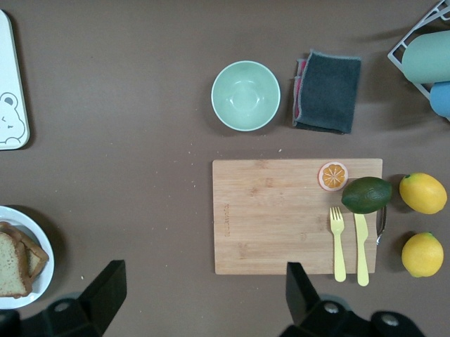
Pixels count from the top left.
| dist the orange slice at 333,173 to the cutting board at 271,203 | 13.2cm |
| estimated width of the mint-green bowl | 12.0cm |
| the orange slice depth from viewpoint | 52.1cm |
| the orange slice aperture needed | 5.6cm |
